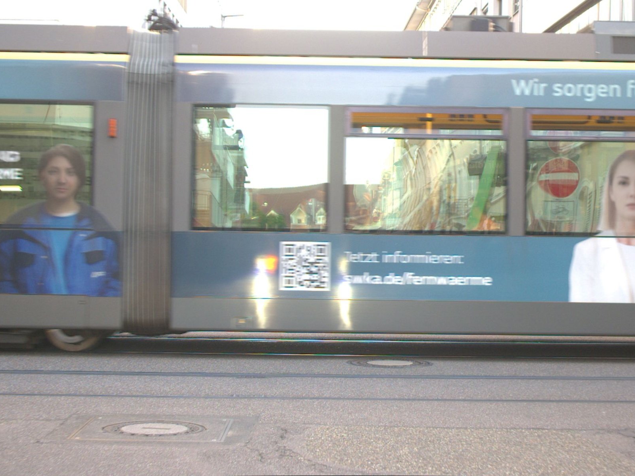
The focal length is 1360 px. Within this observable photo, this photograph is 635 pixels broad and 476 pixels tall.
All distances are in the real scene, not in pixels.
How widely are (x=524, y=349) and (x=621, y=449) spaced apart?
6.31m

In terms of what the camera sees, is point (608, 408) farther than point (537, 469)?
Yes

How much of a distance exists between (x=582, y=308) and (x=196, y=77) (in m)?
4.46

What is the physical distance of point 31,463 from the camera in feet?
26.7

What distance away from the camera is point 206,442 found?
8979 millimetres

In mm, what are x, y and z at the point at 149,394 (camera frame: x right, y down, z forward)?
(-1405, 1296, 11367)

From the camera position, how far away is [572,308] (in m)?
13.4

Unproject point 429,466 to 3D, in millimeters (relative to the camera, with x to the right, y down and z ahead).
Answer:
(680, 1374, 8233)

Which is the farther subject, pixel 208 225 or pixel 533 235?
pixel 533 235

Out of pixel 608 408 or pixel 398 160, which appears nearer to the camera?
pixel 608 408

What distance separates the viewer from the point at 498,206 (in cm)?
1346

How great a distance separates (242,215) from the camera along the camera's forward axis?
44.1 feet

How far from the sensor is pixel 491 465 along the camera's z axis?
837cm

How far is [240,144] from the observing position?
52.0 ft

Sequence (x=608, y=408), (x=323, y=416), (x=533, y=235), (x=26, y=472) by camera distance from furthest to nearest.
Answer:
(x=533, y=235) > (x=608, y=408) > (x=323, y=416) > (x=26, y=472)

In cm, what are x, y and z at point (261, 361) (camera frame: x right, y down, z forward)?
(-57, 125, 1385)

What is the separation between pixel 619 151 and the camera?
1338cm

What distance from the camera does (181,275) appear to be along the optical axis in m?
13.5

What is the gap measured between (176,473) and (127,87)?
633 centimetres

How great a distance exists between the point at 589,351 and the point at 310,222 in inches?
153

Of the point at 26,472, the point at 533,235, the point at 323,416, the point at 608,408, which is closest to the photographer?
the point at 26,472

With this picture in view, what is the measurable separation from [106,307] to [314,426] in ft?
14.0

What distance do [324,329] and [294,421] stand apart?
3510 mm
